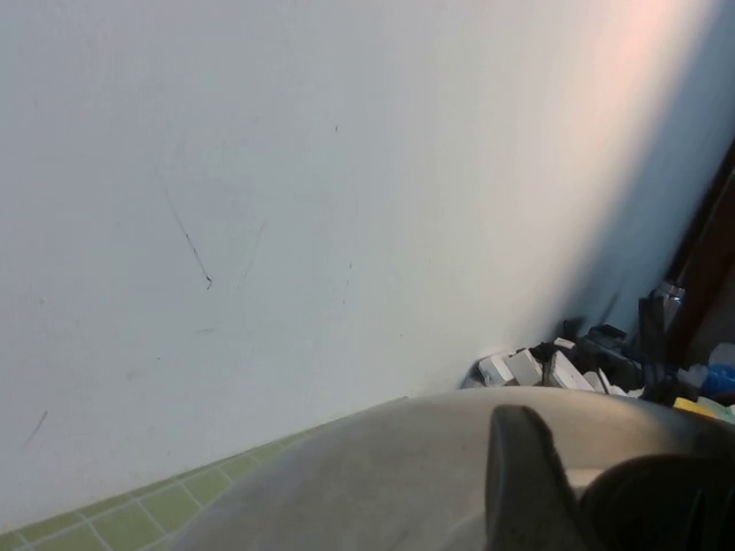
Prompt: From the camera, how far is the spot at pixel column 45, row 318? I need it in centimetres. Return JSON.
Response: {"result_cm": 40.6}

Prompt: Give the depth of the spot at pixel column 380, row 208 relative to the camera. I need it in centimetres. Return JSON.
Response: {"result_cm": 61.7}

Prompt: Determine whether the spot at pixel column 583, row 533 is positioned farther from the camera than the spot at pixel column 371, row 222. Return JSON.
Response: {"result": false}

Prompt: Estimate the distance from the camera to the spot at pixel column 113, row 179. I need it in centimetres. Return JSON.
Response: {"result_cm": 39.3}

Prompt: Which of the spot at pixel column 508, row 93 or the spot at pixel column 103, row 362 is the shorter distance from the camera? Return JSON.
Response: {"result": "spot at pixel column 103, row 362"}

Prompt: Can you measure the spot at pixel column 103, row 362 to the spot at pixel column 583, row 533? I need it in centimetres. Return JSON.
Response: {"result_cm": 43.3}

